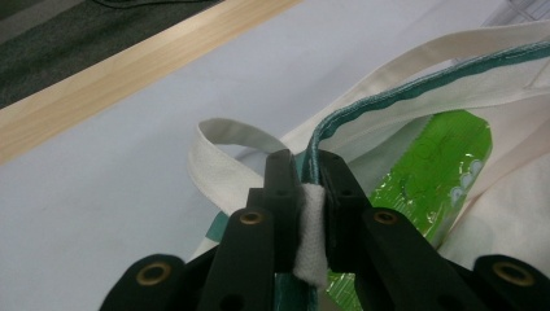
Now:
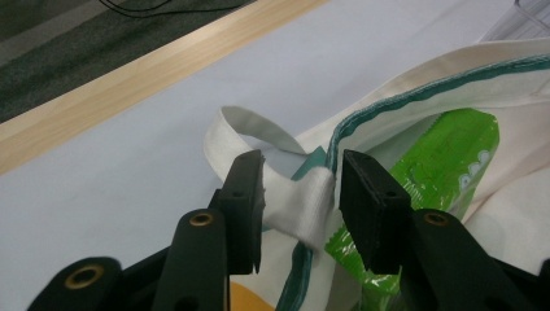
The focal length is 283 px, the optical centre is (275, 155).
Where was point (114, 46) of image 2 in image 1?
[95, 38]
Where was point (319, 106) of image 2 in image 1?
[306, 105]
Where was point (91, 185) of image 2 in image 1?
[66, 192]
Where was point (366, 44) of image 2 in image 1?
[354, 39]
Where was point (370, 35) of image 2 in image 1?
[357, 30]
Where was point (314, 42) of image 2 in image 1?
[300, 37]
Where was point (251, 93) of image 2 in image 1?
[235, 92]
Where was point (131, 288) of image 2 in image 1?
on the gripper
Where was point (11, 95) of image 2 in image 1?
out of view
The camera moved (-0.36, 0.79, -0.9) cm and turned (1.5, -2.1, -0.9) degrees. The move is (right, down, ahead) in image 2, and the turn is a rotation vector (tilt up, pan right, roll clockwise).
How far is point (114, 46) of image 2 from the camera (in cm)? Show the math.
Match in image 1: (95, 38)
Lens distortion: small
Without the rotation = (95, 38) rotated by (-1.5, 2.1, 0.9) degrees = (113, 46)
Parallax in x = 113 - 114 = -1 px, too small to triangulate
Depth by eye ~ 109.1 cm
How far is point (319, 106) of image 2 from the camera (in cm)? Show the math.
Match in image 1: (306, 105)
Lens distortion: small
Without the rotation = (306, 105) rotated by (-1.5, 2.1, 0.9) degrees = (317, 113)
Parallax in y = 113 - 106 = 7 px, too small to triangulate
Depth by eye ~ 29.0 cm
